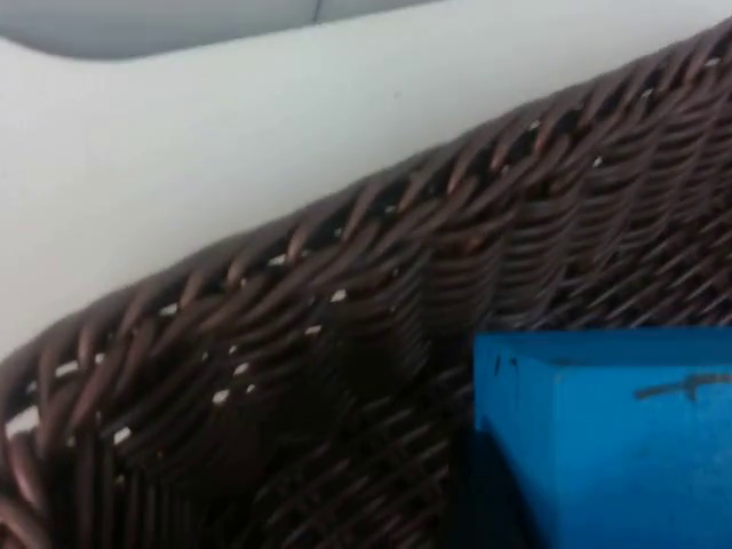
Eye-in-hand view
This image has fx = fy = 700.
What's the camera's distance to the blue cube @ x=606, y=439? (Unit: centimetres) -> Roughly 8.0cm.
Q: distance between pixel x=353, y=418 and the blue cube @ x=606, y=439? (Unit: centimetres) -> I get 9.4cm.
I need to know: is pixel x=597, y=199 nearer the camera than pixel x=471, y=49 is? Yes or no? -> yes
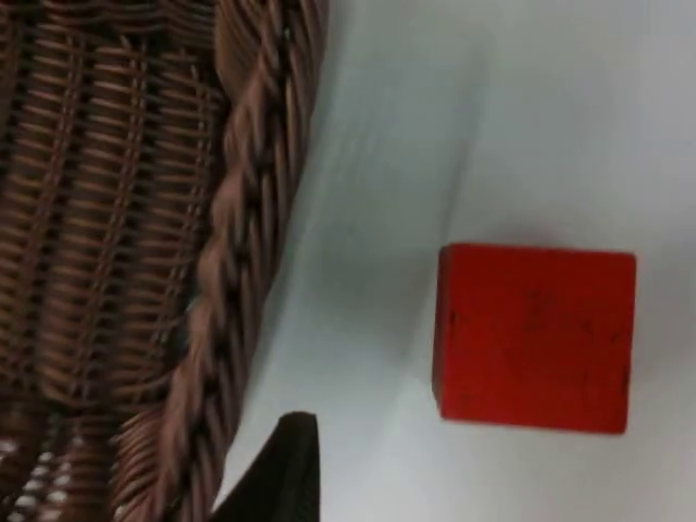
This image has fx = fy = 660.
What's the camera's distance to pixel x=451, y=477? (Unit: centimetres) -> Roughly 22.7cm.
Q: distance between the red cube @ x=532, y=338 and pixel x=461, y=64? (Unit: centimetres) -> I get 10.4cm.
I need to know: is pixel x=461, y=64 nearer the camera than pixel x=297, y=146 is? Yes or no? -> no
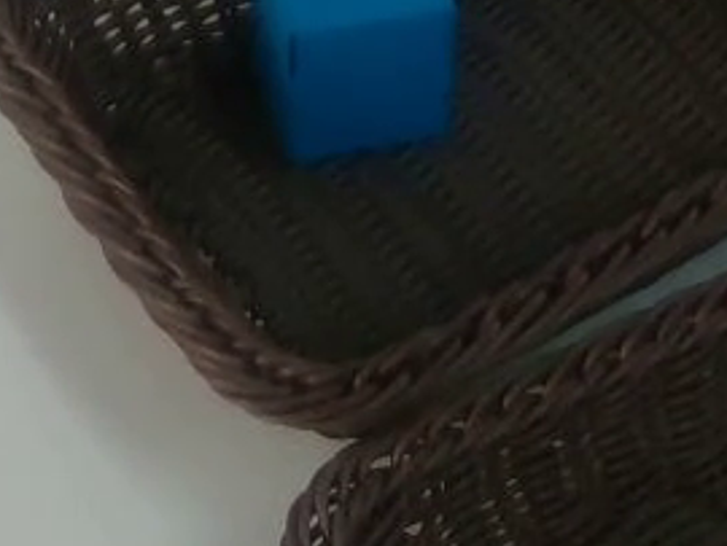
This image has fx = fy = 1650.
What's the camera's distance to the blue cube @ x=354, y=30? (Unit: centimetres) -> Roughly 46.9cm.
Q: distance between pixel x=41, y=375 and the blue cube @ x=354, y=30? (Unit: centimetres) -> I get 13.3cm.
I need to know: is pixel x=130, y=256 nearer the camera than pixel x=219, y=108 is? Yes or no? -> yes
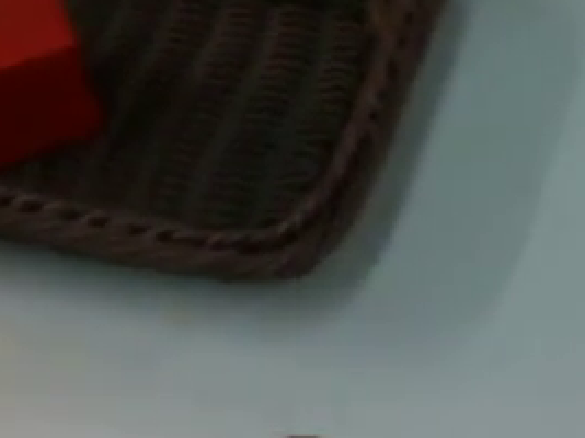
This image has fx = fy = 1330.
What's the camera's distance to the red cube @ x=5, y=62? (Unit: centimetres) -> Roughly 47.8cm.
Q: distance between pixel x=362, y=366 and the red cube @ x=5, y=62? (Unit: centimetres) -> I get 16.5cm.
